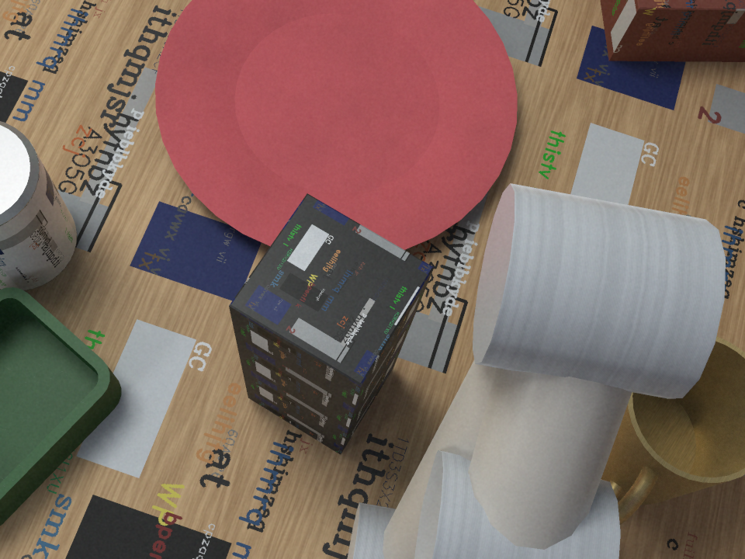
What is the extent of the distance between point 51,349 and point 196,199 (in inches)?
5.61

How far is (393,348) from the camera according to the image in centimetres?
50.9

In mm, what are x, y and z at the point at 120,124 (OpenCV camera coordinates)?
(-183, -112, 678)

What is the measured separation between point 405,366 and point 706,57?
0.346 metres

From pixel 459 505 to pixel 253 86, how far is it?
1.319 ft

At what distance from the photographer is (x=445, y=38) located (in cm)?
71.3

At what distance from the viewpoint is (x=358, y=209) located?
26.04 inches

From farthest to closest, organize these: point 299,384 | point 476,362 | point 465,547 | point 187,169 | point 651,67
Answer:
point 651,67 → point 187,169 → point 299,384 → point 465,547 → point 476,362

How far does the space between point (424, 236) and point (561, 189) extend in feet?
0.385

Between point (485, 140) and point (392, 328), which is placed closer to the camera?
point (392, 328)

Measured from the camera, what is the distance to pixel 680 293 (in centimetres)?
33.0

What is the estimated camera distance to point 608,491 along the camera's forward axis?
414 mm

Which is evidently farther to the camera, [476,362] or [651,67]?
[651,67]

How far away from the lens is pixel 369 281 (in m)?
0.442

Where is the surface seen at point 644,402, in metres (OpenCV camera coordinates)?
(0.185, 0.084, 0.635)

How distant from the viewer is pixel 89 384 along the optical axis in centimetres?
61.0

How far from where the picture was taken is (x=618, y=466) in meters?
0.564
